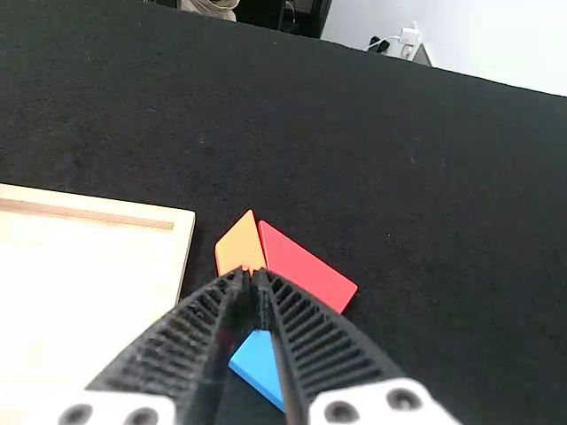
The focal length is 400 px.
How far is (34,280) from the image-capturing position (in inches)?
7.63

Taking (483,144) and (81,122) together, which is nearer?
(81,122)

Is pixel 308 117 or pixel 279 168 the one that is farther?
pixel 308 117

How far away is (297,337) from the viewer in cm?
9.9

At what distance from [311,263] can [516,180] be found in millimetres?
188

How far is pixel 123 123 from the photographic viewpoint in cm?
26.9

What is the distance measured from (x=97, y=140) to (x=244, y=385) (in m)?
0.174

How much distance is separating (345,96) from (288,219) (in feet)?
0.472

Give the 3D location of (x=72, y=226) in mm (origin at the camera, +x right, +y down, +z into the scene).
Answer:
(-109, 10, 215)

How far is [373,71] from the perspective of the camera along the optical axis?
367mm

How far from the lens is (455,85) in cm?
37.7

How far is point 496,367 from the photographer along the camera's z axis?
0.211 metres

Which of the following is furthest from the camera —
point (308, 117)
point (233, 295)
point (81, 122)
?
point (308, 117)

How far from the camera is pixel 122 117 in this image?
27.3cm

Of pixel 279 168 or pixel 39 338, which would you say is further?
pixel 279 168

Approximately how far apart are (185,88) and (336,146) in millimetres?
122

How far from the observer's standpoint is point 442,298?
0.753 ft

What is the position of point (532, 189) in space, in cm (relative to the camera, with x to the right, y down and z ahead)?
(19.1, -1.3, 30.4)

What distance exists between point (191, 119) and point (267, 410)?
0.193 metres

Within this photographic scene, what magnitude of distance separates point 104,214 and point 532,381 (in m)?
0.242

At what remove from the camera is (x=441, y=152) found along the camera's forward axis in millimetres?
312

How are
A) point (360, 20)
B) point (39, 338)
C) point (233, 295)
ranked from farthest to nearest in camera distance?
1. point (360, 20)
2. point (39, 338)
3. point (233, 295)

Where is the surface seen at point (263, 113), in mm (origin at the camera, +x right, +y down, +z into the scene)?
(-11, -70, 303)
